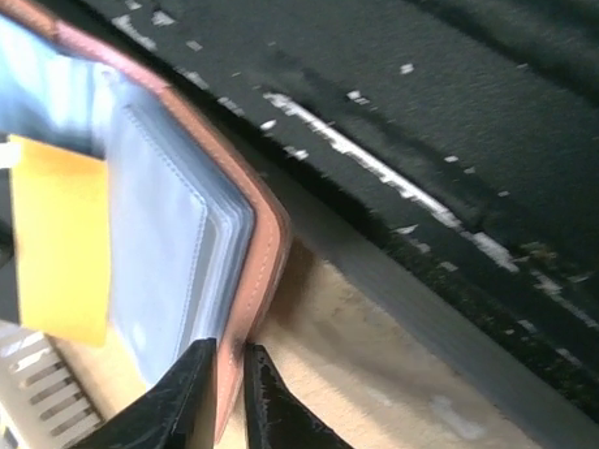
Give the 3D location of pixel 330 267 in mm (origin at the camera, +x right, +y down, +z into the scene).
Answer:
(7, 11, 135)

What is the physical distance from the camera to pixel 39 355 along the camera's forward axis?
0.280m

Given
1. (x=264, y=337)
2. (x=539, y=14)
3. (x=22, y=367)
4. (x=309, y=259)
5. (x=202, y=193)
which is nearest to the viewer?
(x=539, y=14)

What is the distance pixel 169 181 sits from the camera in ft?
0.408

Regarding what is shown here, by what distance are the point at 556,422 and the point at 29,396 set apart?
242 millimetres

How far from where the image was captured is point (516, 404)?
121 mm

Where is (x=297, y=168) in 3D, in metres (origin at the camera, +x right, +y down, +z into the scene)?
(-0.001, -0.013, 0.134)

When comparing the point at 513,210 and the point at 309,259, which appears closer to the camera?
the point at 513,210

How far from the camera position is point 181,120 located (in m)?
0.129

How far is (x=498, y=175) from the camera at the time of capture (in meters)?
0.097

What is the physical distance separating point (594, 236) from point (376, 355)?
0.200ft

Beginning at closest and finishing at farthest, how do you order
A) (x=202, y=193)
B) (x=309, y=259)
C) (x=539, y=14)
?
(x=539, y=14), (x=202, y=193), (x=309, y=259)

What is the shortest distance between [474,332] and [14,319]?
0.169m

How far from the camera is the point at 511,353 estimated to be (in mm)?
131

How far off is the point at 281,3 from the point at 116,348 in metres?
0.175

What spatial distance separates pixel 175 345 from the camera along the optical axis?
0.148 meters

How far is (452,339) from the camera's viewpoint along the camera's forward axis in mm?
129

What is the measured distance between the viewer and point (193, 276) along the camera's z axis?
0.129 m

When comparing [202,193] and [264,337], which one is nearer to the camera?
[202,193]

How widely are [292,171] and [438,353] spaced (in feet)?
0.177

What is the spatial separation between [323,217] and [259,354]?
1.58 inches

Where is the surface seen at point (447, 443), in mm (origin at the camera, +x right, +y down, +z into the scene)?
(35, 52, 131)

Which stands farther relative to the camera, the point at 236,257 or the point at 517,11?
the point at 236,257
